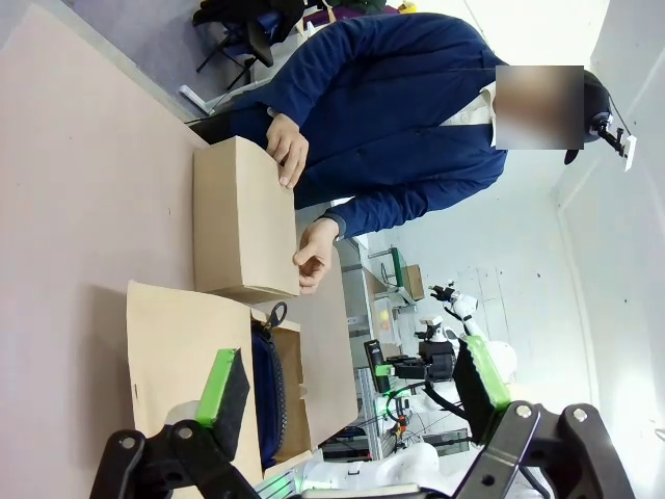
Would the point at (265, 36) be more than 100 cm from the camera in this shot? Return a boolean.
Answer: True
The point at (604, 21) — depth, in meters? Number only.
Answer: 1.936
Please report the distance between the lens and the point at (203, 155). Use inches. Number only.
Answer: 22.7
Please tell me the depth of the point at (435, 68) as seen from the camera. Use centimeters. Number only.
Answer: 70.6
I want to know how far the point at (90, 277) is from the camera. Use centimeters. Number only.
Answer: 35.0
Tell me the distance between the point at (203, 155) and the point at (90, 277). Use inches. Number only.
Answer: 11.7
